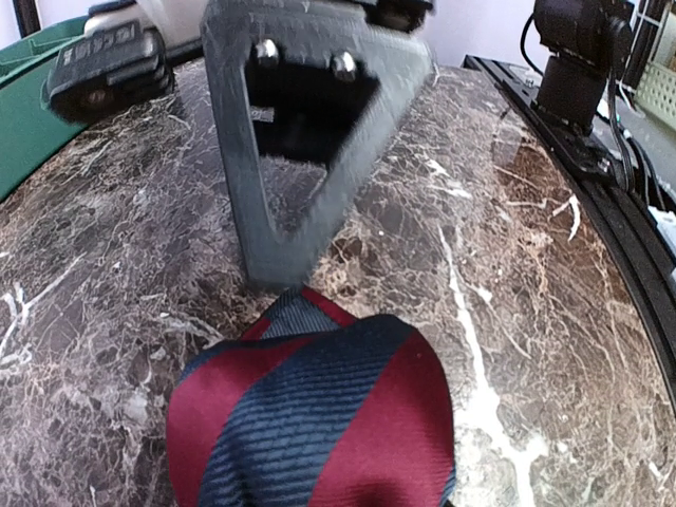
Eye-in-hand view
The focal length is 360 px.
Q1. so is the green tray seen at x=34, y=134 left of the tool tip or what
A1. yes

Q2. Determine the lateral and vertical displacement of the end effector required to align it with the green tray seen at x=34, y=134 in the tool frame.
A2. 23.2 cm left, 8.9 cm up

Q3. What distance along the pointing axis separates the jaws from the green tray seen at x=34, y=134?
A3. approx. 16.2 cm

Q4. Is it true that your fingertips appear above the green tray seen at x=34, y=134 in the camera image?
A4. no

